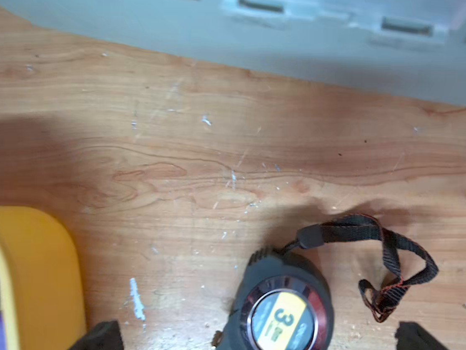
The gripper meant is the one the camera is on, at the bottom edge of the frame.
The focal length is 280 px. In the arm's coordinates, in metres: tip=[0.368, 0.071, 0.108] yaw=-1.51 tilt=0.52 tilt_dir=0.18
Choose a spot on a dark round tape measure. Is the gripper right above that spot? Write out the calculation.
Dark round tape measure: pixel (279, 317)
Spot straight below the gripper: (271, 285)
Gap right in the picture ~ 0.005 m
Gap up in the picture ~ -0.015 m
Picture right, in the arm's axes = (cos(yaw), sin(yaw)) = (cos(-1.51), sin(-1.51)) = (0.061, -0.998)
Picture up, in the arm's axes = (-sin(yaw), cos(yaw)) = (0.998, 0.061)
Move = gap right * picture right + gap up * picture up = 0.005 * (0.061, -0.998) + (-0.015) * (0.998, 0.061) = (-0.015, -0.006) m
Goal = tip + move = (0.368, 0.071) + (-0.015, -0.006) = (0.353, 0.065) m
Distance to move = sqrt((-0.015)**2 + (-0.006)**2) = 0.016 m
Lined up (within 0.02 m)? 0.016 < 0.02, so yes
